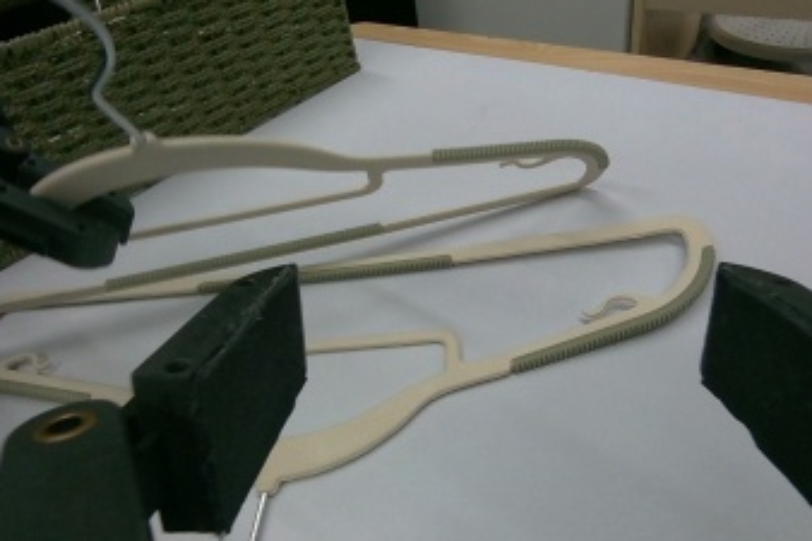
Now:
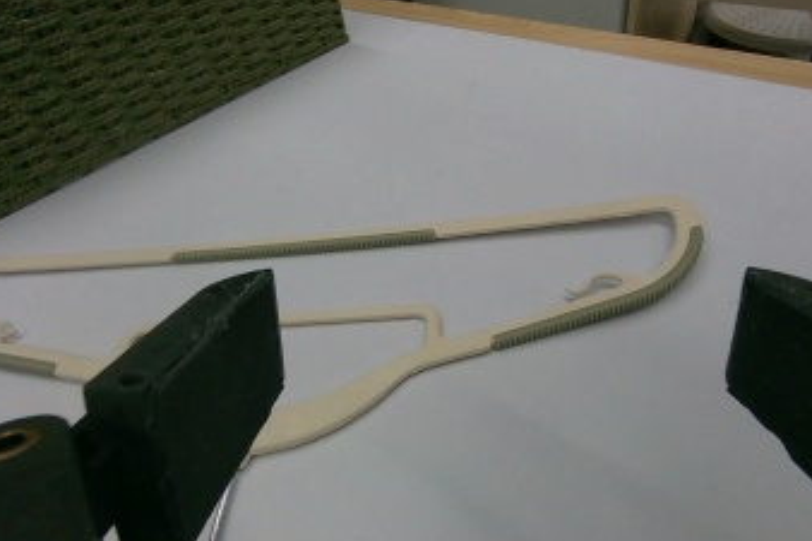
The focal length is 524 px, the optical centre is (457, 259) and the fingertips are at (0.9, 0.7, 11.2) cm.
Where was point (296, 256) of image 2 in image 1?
[317, 283]
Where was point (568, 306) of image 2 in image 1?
[585, 328]
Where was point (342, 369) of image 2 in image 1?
[365, 394]
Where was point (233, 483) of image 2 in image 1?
[264, 506]
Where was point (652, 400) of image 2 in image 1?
[670, 419]
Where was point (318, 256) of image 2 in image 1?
[338, 283]
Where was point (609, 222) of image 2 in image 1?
[622, 243]
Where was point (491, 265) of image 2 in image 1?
[507, 289]
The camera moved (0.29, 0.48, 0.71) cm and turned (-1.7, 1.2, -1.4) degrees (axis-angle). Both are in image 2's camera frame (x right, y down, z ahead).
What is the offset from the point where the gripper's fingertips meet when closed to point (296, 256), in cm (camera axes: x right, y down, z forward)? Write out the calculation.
In image 1: (317, 283)
Lens distortion: small
Corrected for the turn = (317, 283) rotated by (1.7, -1.2, 1.4) degrees = (305, 264)
Shift in x = 305 − 296 = 9 px, too small to triangulate
Depth by eye ≈ 28.2 cm
Right of the camera = (x − centre x) × depth ÷ focal length = (296 − 457) × 28.2 ÷ 524 = -8.7 cm
Down from the camera = (y − centre y) × depth ÷ focal length = (256 − 259) × 28.2 ÷ 524 = -0.2 cm
From the fingertips = (right, down, depth) − fingertips = (-8.7, -0.2, 28.2) − (0.9, 0.7, 11.2) = (-9.6, -0.9, 17.0) cm
Between the fingers? no
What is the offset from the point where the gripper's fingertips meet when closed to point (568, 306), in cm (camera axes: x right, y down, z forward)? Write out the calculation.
In image 1: (585, 328)
Lens distortion: small
Corrected for the turn = (585, 328) rotated by (1.7, -1.2, 1.4) degrees = (571, 315)
Shift in y = 315 − 306 = 9 px, too small to triangulate
Depth by eye ≈ 22.7 cm
Right of the camera = (x − centre x) × depth ÷ focal length = (568 − 457) × 22.7 ÷ 524 = 4.8 cm
Down from the camera = (y − centre y) × depth ÷ focal length = (306 − 259) × 22.7 ÷ 524 = 2.0 cm
From the fingertips = (right, down, depth) − fingertips = (4.8, 2.0, 22.7) − (0.9, 0.7, 11.2) = (3.9, 1.3, 11.5) cm
Between the fingers? no
